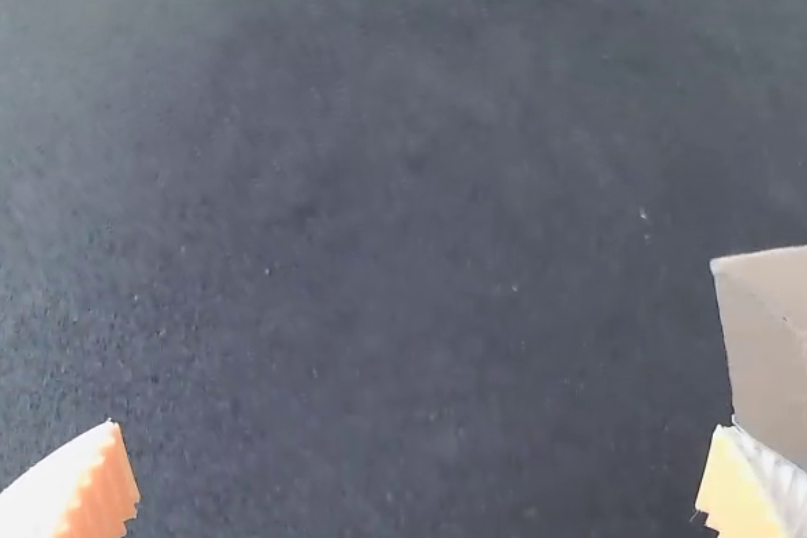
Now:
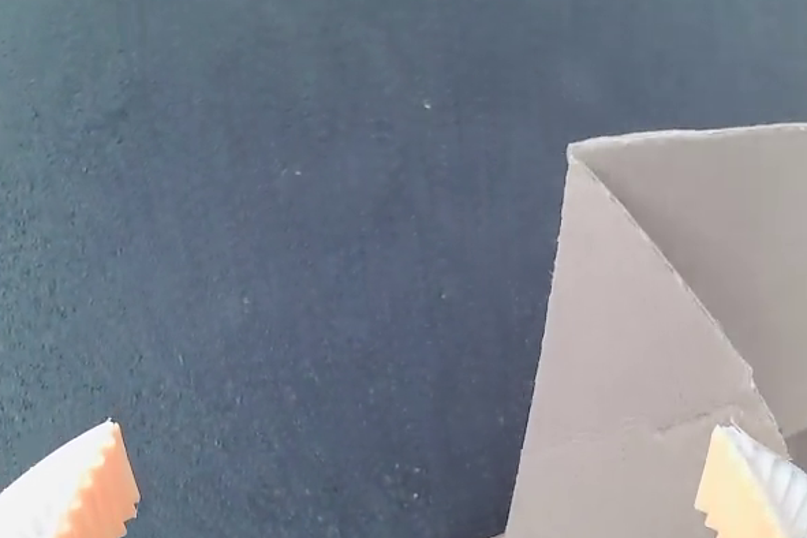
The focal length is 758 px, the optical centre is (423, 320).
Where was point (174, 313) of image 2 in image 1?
[381, 441]
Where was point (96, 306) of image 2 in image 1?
[288, 429]
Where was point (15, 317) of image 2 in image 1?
[189, 435]
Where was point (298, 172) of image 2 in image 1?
[513, 287]
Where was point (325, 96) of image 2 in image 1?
[536, 201]
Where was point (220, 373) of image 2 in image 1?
[434, 509]
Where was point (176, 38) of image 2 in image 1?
[364, 125]
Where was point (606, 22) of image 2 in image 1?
[799, 121]
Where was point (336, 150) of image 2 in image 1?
[552, 264]
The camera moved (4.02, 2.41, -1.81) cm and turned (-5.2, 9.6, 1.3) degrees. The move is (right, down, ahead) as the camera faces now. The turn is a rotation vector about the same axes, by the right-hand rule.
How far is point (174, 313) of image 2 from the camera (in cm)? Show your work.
Same point in image 1: (381, 441)
Lens distortion: too large to triangulate
Depth by eye ≈ 29.6 cm
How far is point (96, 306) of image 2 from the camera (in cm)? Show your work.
Same point in image 1: (288, 429)
Lens distortion: too large to triangulate
Depth by eye ≈ 29.1 cm
